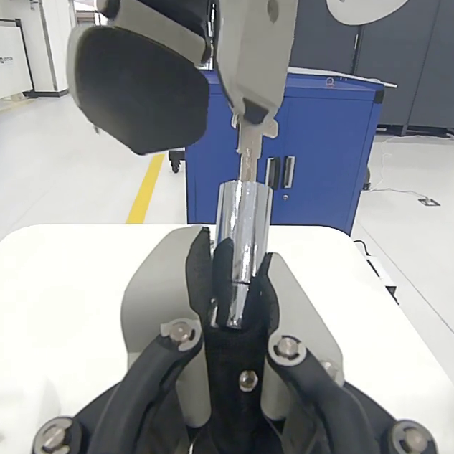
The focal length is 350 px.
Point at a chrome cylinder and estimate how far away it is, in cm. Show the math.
Position in the image: (245, 204)
Endpoints: (232, 328), (247, 181)
Span in the image = √((247 - 232)² + (328 - 181)²) = 148 px
Actual span ≈ 4.8 cm
Depth = focal length · actual span / span in the image = 350 · 4.8 / 148 = 11.4 cm
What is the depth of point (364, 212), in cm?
231.0
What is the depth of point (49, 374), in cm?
34.3
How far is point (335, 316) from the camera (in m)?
0.438
